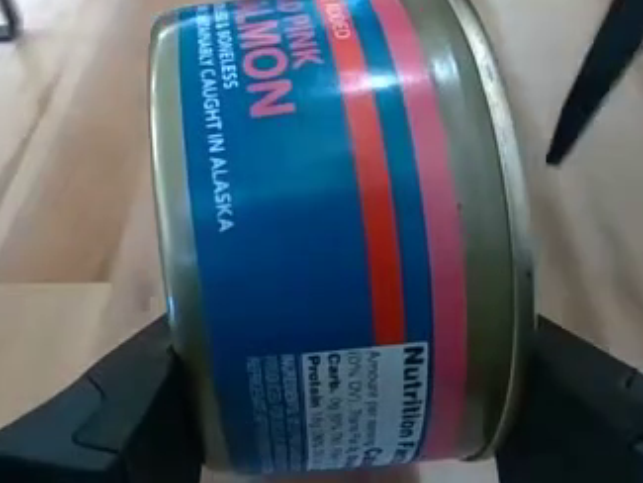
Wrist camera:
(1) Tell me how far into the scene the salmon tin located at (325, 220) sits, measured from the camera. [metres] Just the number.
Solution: 0.076
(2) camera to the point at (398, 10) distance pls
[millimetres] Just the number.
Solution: 86
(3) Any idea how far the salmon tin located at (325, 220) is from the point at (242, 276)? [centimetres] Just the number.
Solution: 1.2
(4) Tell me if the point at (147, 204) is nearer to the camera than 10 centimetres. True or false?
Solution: false
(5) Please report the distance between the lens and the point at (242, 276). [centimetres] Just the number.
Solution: 7.7
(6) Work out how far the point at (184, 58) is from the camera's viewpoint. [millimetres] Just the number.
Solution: 84
